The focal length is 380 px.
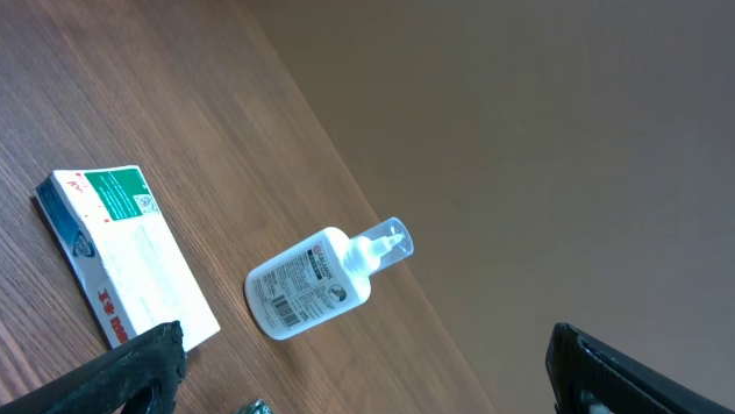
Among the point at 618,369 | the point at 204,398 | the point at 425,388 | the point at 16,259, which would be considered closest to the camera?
the point at 618,369

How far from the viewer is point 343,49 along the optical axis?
58.8 centimetres

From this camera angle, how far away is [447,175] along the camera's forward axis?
0.595 m

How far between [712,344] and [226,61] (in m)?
0.794

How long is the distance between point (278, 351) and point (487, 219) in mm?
402

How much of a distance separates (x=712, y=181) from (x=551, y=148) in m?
0.207

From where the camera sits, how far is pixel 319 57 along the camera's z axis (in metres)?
0.602

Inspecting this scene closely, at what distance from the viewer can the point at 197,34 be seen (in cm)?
43.8

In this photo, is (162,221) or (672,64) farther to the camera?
(672,64)

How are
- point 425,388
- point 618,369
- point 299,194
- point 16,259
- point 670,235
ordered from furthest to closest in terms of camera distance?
point 670,235
point 425,388
point 299,194
point 16,259
point 618,369

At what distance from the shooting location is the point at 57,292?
0.652 ft

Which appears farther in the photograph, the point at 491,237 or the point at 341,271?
the point at 491,237

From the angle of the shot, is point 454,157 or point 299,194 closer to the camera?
point 299,194

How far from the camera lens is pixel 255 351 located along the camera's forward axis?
28.9cm

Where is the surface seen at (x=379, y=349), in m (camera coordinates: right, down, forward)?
(0.014, 0.169, 0.446)

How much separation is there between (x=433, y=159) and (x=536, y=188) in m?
0.161

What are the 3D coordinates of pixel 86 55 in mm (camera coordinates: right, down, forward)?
(-217, -117, 290)

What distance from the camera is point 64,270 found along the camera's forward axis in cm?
20.7

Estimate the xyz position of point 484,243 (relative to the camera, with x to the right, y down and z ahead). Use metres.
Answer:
(0.189, 0.059, 0.608)

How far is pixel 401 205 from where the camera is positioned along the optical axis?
2.067 ft

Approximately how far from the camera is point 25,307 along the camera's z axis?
0.606 ft

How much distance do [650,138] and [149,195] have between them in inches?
23.33

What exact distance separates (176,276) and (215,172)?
0.145 metres
